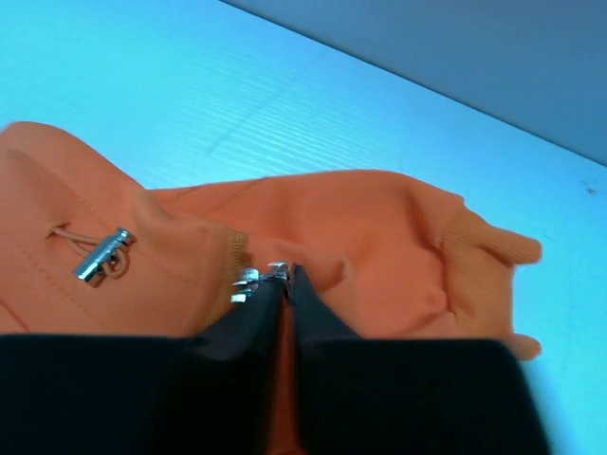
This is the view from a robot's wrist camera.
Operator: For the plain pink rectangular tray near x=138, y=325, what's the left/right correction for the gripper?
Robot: Plain pink rectangular tray not found
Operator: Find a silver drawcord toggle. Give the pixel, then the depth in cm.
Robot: x=102, y=256, 17.7 cm
